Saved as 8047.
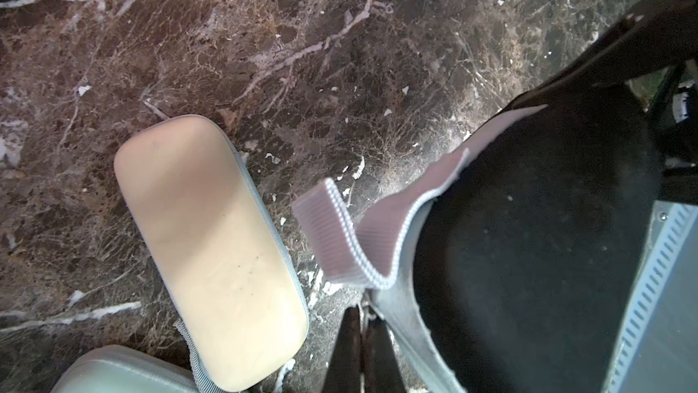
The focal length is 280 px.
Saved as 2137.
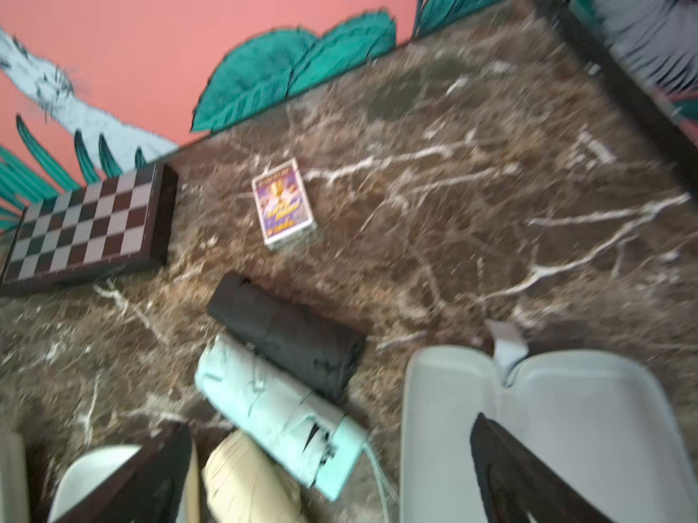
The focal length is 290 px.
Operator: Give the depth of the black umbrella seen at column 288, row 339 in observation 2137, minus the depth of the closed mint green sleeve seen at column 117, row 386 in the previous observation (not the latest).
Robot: 89 mm
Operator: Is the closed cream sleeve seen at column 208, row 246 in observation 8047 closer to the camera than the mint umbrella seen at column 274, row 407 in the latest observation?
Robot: yes
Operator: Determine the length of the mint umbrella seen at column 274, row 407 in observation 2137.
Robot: roughly 164 mm
